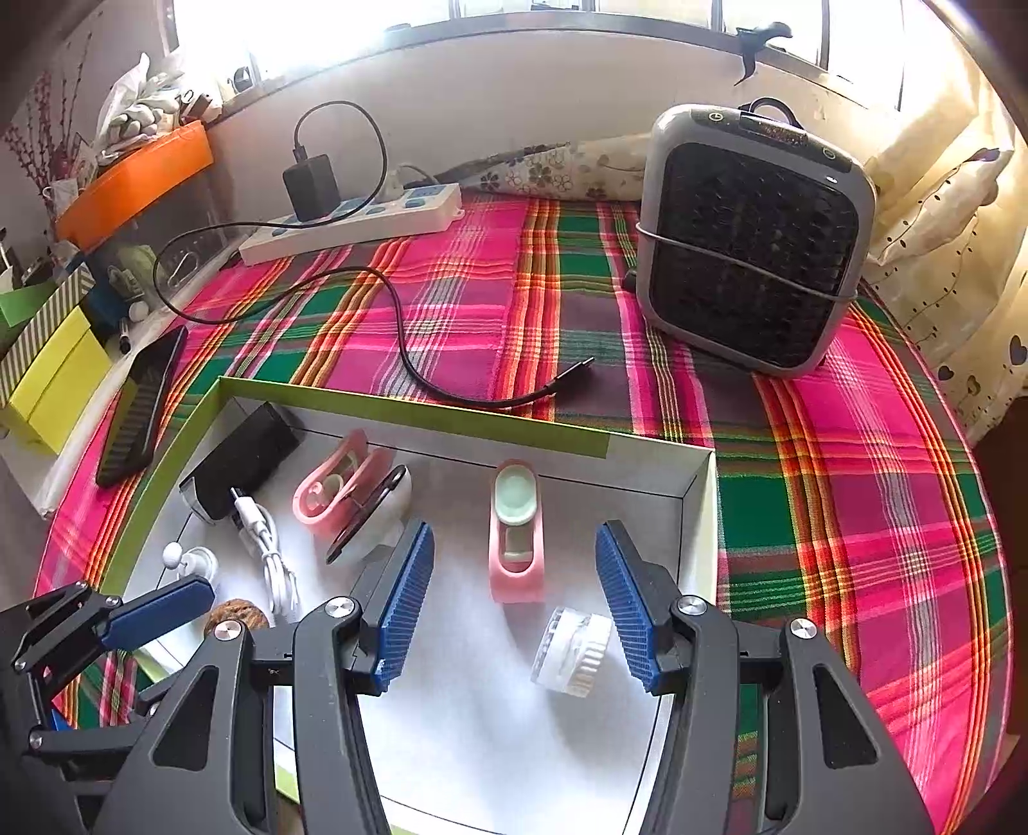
**Question:** A scan reads the image's pixels row by row starting from the top. Which does it reach first, the grey heater or the pink clip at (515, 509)?
[a] the pink clip
[b] the grey heater
**Answer:** [b] the grey heater

**Question:** If this photo were flipped top to bottom, would the grey heater appear to the left or right of the pink clip?
[a] left
[b] right
**Answer:** [b] right

**Question:** If the picture were mirrored top-to-bottom, would the pink clip then sit nearer the bottom edge than the grey heater?
[a] no
[b] yes
**Answer:** [a] no

**Question:** For a vector drawn from the grey heater to the pink clip in image coordinates, does its horizontal component point right or left?
[a] right
[b] left
**Answer:** [b] left

